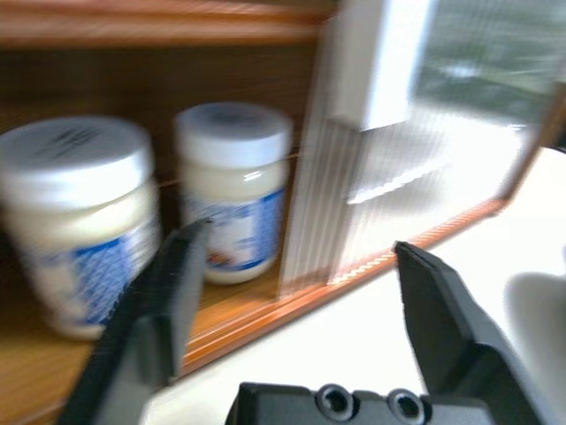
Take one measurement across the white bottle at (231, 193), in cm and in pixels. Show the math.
True span ≈ 5.7 cm
Opposite edges: (182, 193), (283, 193)
Span in the image = 283 - 182 = 101 px
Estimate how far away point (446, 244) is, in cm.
30.1
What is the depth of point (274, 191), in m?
0.196
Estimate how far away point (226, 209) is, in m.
0.189
